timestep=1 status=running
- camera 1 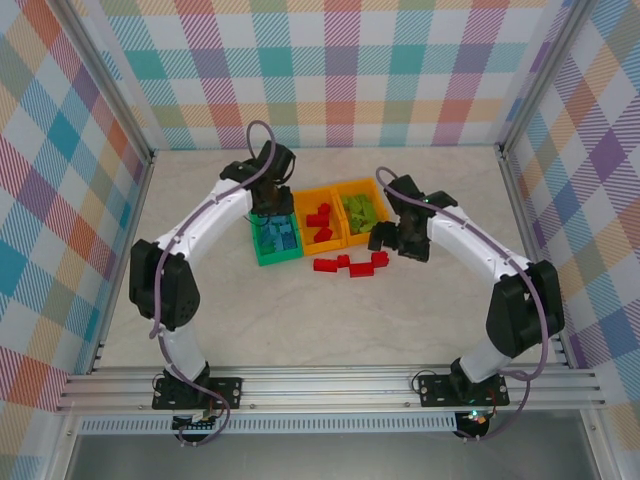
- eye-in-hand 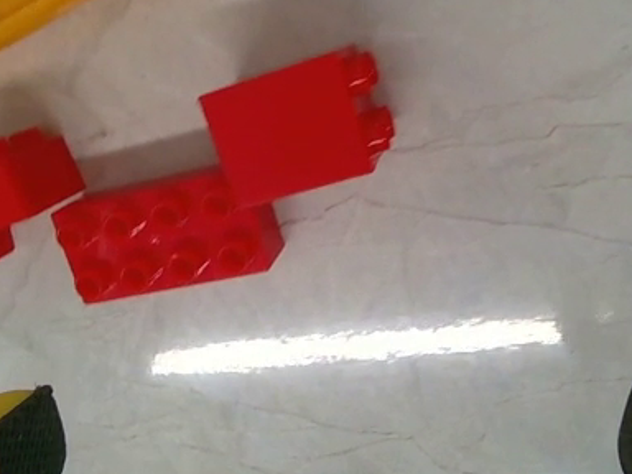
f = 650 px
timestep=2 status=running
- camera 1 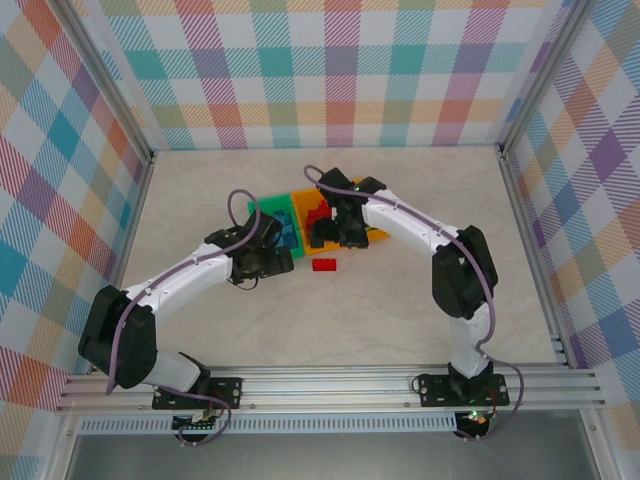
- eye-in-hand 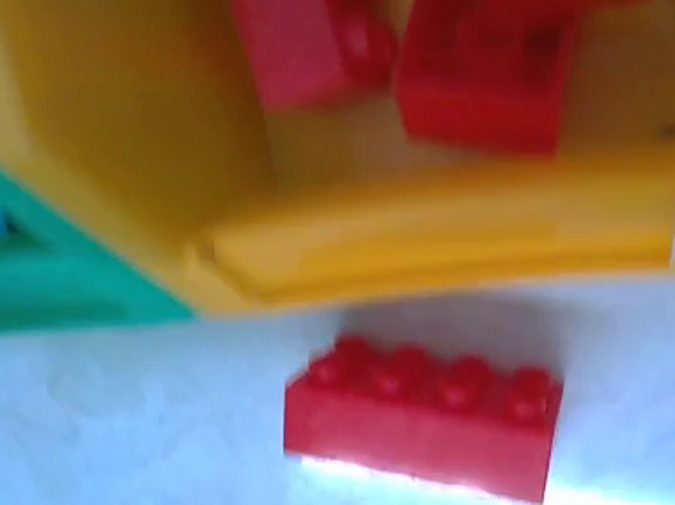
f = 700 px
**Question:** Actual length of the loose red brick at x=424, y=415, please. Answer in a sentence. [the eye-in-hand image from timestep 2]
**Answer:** I'd put the loose red brick at x=424, y=415 at 6.3 centimetres.

